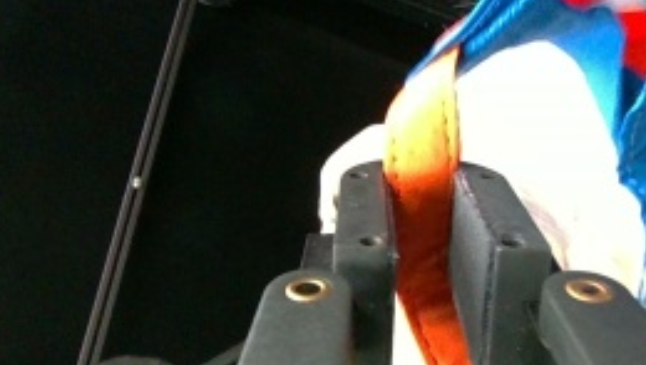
### Roughly how far is the spot at pixel (45, 58) from the spot at pixel (137, 23) in the actual scene?
~23 cm

### Is it the case that the spot at pixel (50, 319) is closer to the camera than the spot at pixel (137, 23)? Reply YES or NO.
YES

### Using depth, how far is the spot at pixel (132, 40) from the spot at pixel (185, 234)?
~50 cm

### At what distance from the camera does the spot at pixel (132, 40) appear?
~138 cm

